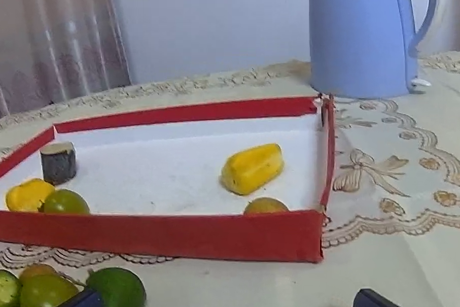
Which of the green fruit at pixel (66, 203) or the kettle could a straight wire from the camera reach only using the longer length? the kettle
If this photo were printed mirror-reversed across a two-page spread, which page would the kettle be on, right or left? left
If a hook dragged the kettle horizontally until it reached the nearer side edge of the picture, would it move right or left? right
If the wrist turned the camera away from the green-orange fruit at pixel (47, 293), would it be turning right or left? right
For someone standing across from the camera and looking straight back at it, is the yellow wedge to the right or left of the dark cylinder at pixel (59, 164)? left
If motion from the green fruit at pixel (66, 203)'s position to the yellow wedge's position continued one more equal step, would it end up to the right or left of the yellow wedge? right
